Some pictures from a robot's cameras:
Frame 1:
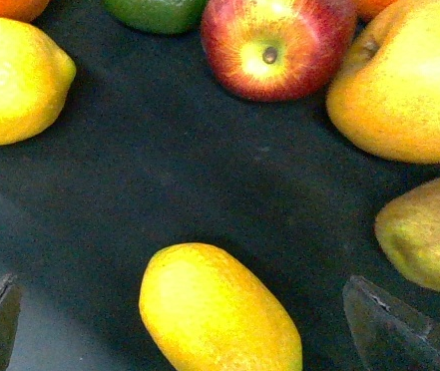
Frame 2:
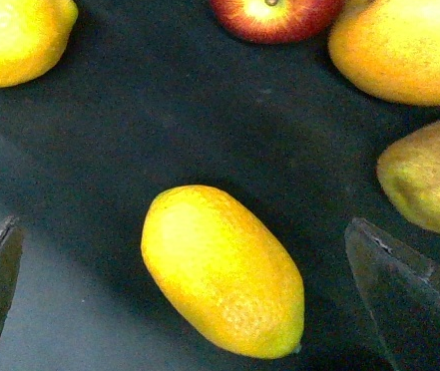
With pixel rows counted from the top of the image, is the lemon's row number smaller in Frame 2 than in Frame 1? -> yes
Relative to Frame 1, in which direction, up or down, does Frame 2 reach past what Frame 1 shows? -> down
